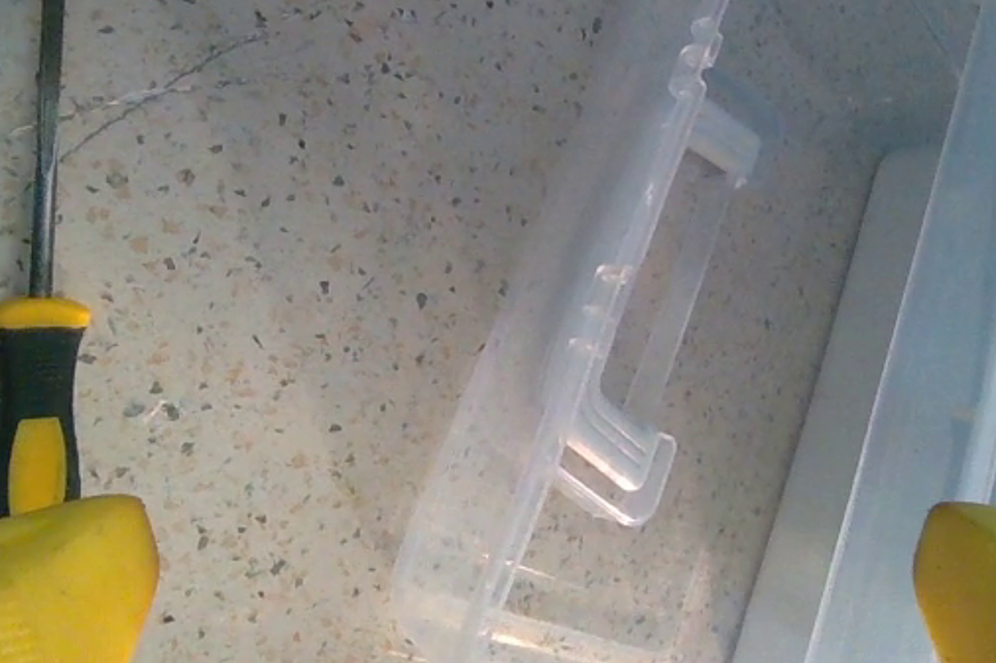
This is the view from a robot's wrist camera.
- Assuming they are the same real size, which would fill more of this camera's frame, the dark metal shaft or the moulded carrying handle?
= the dark metal shaft
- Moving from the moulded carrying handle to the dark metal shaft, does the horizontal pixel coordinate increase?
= no
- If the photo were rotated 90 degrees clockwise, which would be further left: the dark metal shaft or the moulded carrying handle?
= the moulded carrying handle
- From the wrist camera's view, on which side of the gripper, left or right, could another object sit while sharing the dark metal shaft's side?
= left
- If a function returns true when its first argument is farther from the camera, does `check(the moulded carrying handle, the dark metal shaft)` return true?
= yes
